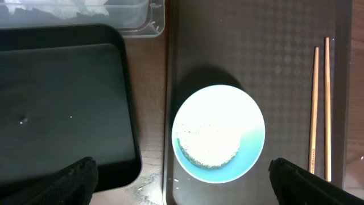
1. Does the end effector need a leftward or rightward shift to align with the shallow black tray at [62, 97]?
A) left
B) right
A
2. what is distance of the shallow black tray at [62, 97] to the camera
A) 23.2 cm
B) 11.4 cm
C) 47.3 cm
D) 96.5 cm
A
